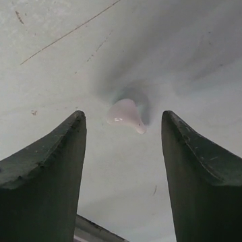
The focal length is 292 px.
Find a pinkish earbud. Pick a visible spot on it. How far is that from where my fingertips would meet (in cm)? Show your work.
Where the fingertips would meet: at (122, 115), depth ≈ 14.9 cm
Pinkish earbud: at (125, 112), depth ≈ 15.6 cm
Ahead = object depth - fingertip depth = 15.6 - 14.9 = 0.7 cm
Right of the fingertips ≈ 0.2 cm
Down from the fingertips ≈ -0.1 cm
Distance = sqrt(ahead^2 + right^2 + down^2) = sqrt(0.7^2 + 0.2^2 + (-0.1)^2) = 0.7 cm
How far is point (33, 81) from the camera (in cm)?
15.6
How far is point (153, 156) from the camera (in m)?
0.200
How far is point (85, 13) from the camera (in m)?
0.129
